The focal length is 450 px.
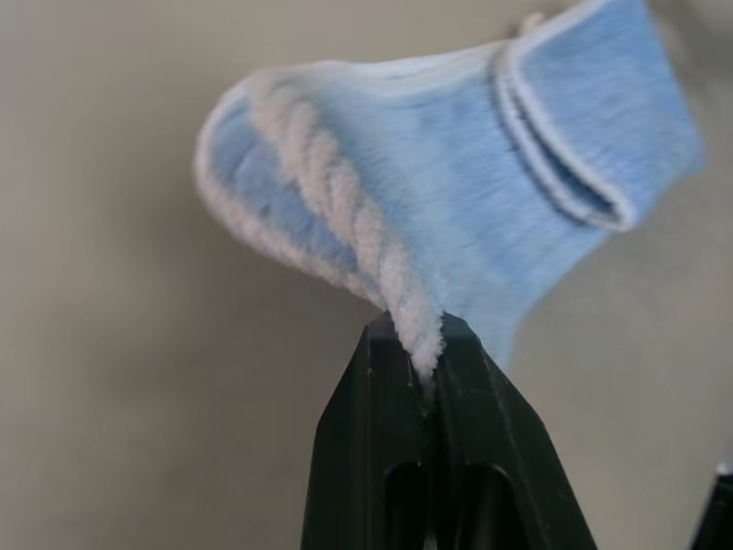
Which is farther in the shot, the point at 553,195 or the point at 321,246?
the point at 553,195

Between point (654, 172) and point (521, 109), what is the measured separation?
0.090 m

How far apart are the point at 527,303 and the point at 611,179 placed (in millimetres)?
70

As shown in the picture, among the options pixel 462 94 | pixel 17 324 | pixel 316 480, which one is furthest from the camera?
pixel 462 94

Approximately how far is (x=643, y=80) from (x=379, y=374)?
0.813ft

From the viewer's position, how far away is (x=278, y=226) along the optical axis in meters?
0.088

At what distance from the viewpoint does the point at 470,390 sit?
6.7 centimetres

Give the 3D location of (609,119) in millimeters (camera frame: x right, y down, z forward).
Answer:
(116, -75, 214)

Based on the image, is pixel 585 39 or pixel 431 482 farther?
pixel 585 39

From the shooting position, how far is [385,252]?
7.6cm

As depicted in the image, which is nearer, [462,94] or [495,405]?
[495,405]

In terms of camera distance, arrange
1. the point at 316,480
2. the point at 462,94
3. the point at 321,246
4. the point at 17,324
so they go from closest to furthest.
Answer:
the point at 316,480
the point at 321,246
the point at 17,324
the point at 462,94

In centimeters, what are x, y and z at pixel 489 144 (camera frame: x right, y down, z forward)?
(5.0, -5.4, 18.4)

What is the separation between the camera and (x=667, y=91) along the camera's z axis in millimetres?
242

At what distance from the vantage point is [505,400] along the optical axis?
0.223 feet

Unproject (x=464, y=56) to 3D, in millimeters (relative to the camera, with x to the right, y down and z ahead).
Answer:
(41, -93, 189)

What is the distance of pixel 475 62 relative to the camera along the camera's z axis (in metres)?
0.188

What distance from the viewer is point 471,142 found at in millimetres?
180

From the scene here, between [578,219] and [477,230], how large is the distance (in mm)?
61

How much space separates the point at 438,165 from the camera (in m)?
0.169

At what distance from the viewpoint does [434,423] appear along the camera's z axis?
0.068m

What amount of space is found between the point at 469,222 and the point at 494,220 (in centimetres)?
1.4

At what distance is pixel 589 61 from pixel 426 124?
10.9 centimetres
